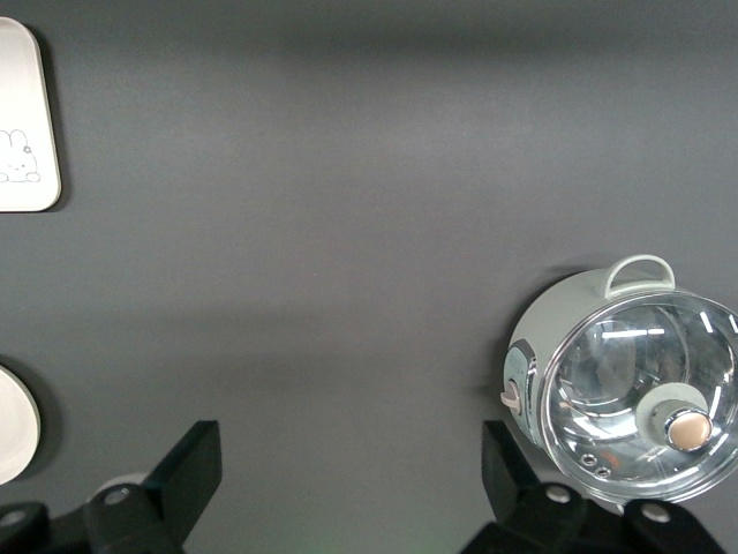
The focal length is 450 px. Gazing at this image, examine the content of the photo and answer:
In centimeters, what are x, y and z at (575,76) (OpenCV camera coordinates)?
(24.1, -23.8, 52.2)

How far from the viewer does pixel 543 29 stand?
0.51m

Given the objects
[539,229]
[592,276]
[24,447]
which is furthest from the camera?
[24,447]

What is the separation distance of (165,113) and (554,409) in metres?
0.57

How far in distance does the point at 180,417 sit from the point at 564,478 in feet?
1.80

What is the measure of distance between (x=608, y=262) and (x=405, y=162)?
0.29m

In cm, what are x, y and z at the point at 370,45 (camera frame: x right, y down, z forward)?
(-0.1, -27.3, 51.9)

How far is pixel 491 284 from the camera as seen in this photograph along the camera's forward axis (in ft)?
1.89

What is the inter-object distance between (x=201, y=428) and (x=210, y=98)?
1.601 ft

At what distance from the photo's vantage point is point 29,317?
593 millimetres

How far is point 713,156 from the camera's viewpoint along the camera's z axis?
538 mm

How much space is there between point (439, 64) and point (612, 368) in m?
0.43

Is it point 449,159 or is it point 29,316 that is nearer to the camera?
point 449,159

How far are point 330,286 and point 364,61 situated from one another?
0.903ft

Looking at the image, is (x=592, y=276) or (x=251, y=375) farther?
(x=251, y=375)

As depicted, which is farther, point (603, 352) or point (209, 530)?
point (209, 530)

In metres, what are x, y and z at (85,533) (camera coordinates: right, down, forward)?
(-0.063, 0.056, 0.097)

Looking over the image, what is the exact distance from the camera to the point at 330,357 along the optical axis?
598 millimetres

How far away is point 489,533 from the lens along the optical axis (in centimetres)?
8.6

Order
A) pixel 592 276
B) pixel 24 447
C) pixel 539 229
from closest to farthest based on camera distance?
1. pixel 592 276
2. pixel 539 229
3. pixel 24 447

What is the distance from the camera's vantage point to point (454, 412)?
61.3 cm

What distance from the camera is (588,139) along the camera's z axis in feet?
1.76

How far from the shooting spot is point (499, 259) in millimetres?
568
